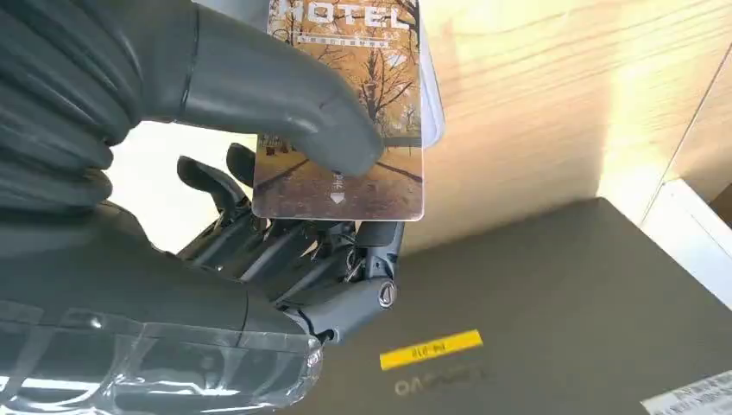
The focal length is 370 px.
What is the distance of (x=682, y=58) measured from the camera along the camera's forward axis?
0.233 meters

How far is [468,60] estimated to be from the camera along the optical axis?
0.679 feet

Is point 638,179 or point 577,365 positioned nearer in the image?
point 577,365

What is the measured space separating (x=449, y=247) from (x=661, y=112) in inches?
7.51

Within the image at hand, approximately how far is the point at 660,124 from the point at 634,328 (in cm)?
15.6

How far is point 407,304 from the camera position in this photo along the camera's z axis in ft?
1.002

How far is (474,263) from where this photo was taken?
32.0 centimetres

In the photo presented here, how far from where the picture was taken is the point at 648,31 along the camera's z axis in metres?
0.213

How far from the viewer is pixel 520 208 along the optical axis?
335 millimetres

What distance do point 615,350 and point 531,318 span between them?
0.169ft

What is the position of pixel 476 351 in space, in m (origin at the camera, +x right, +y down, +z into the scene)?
(0.075, 0.097, 0.255)

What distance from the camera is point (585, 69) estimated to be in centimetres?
22.7

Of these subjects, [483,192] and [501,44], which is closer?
[501,44]

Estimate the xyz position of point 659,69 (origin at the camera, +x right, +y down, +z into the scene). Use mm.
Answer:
(188, -90, 237)

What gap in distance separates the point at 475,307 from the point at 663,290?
0.408 feet

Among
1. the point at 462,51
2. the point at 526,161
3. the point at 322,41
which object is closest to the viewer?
the point at 322,41

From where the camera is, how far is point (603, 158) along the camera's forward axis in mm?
301
